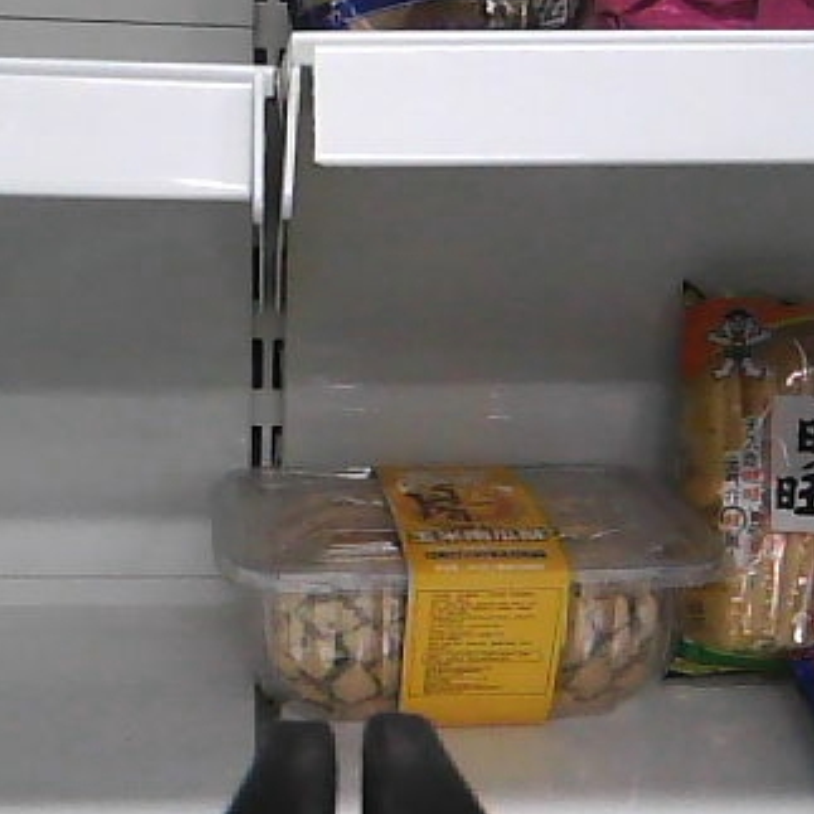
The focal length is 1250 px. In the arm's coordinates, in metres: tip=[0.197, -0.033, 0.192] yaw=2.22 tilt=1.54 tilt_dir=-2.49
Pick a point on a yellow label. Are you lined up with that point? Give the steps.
Yellow label: pixel (457, 590)
Where the gripper would land if lowered vertically: (346, 809)
Gap right in the image ≈ 0.058 m
Gap up in the image ≈ 0.393 m
Image right, in the arm's axes = (cos(yaw), sin(yaw)) = (cos(2.22), sin(2.22)) = (-0.605, 0.797)
Image up, in the arm's axes = (-sin(yaw), cos(yaw)) = (-0.797, -0.605)
Move = gap right * image right + gap up * image up = 0.058 * (-0.605, 0.797) + 0.393 * (-0.797, -0.605) = (-0.348, -0.192) m
Target = tip + move = (0.197, -0.033) + (-0.348, -0.192) = (-0.151, -0.225) m
Distance to move = sqrt((-0.348)^2 + (-0.192)^2) = 0.397 m
Lined up (within 0.02 m)? 0.397 >= 0.02, so no
